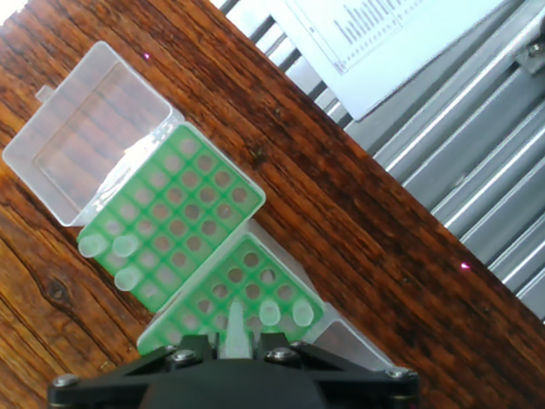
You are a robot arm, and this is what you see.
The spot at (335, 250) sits 20.5 in from the camera.
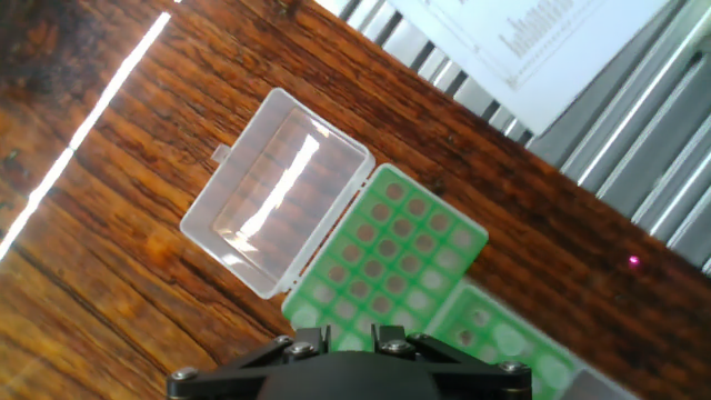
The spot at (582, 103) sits 18.0 in from the camera.
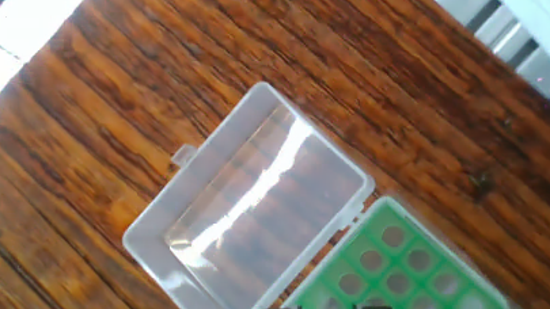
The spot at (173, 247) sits 15.7 in from the camera.
